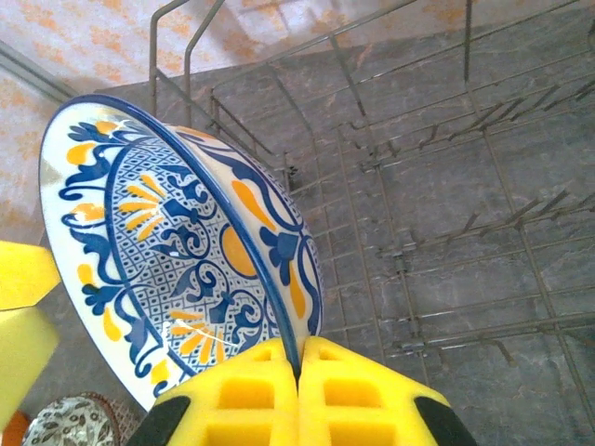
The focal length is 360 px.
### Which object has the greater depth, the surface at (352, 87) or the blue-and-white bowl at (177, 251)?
surface at (352, 87)

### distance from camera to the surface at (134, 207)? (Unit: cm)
14.9

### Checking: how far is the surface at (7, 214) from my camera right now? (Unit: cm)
65.0

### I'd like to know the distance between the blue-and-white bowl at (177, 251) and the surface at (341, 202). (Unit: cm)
29.1

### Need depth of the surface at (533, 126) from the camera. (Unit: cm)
37.2

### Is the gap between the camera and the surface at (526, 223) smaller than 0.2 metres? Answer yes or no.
No

